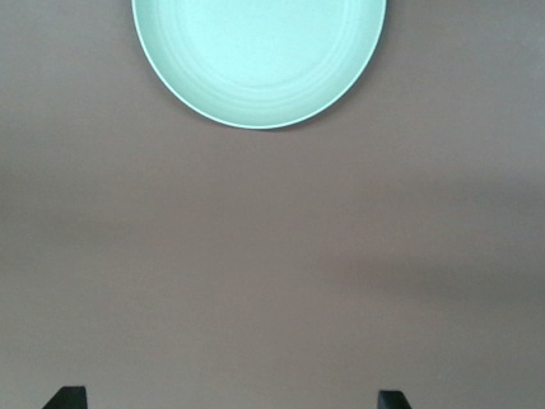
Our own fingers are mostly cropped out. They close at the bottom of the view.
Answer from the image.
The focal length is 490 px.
How far is the fingertip position from the green plate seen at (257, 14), in cm?
38.7 cm
